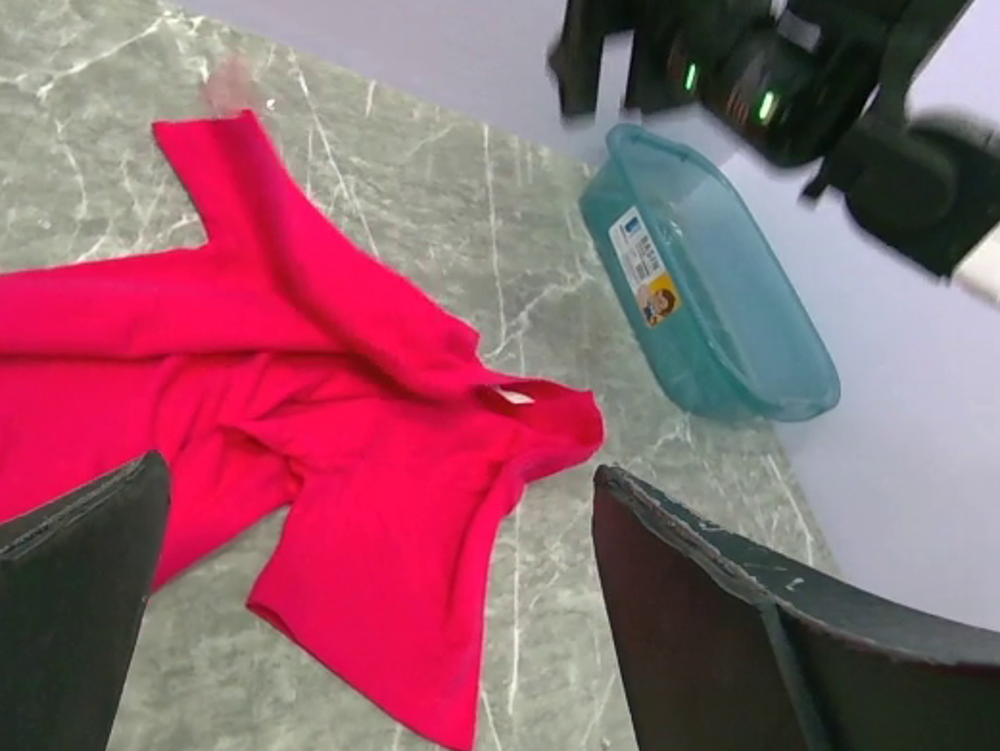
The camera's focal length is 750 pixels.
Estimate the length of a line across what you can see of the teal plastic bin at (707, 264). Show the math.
Physical span ≈ 35.1 cm
Edges: (614, 130), (772, 420)
Span in pixels = √((772 − 614)² + (420 − 130)²) = 330 px
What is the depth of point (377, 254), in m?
0.628
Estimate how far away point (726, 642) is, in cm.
8.6
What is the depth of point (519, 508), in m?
0.573
